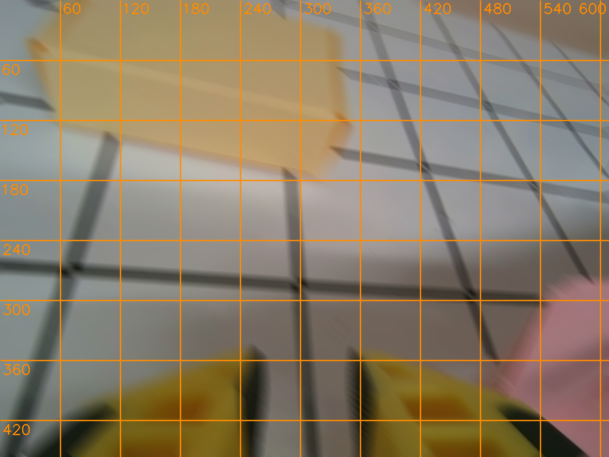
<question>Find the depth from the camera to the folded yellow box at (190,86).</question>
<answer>around 183 mm</answer>
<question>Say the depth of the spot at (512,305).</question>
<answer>around 215 mm</answer>
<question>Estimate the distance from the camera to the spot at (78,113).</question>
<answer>around 192 mm</answer>
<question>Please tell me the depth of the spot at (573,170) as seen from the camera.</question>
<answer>around 325 mm</answer>
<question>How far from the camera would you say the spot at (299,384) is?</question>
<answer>around 155 mm</answer>
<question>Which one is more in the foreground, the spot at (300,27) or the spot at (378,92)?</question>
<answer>the spot at (300,27)</answer>
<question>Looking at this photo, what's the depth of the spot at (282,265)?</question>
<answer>around 187 mm</answer>
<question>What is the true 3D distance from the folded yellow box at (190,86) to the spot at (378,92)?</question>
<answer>around 177 mm</answer>
